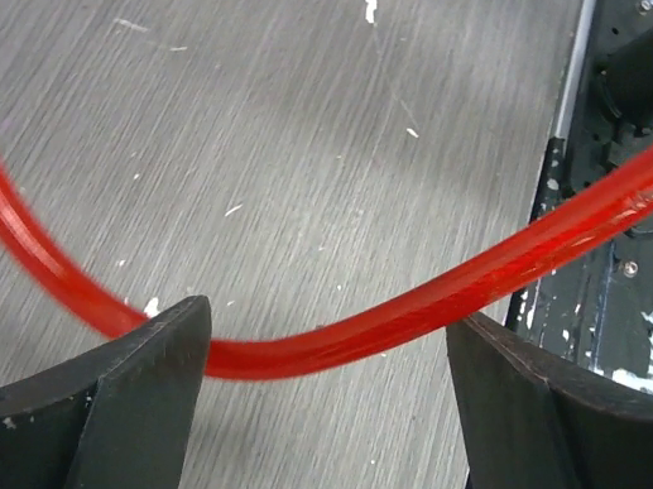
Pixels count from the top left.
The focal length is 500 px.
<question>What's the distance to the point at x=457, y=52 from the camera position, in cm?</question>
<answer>I'd say 33.8 centimeters.</answer>
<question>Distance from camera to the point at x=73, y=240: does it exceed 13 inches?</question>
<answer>No</answer>
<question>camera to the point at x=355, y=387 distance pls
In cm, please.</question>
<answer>26.2 centimeters from the camera.</answer>
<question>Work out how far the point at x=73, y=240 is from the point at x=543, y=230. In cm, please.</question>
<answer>roughly 20.9 centimeters</answer>
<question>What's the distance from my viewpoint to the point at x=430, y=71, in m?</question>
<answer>Approximately 0.326 meters.</answer>
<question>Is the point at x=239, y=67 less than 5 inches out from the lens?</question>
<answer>No</answer>
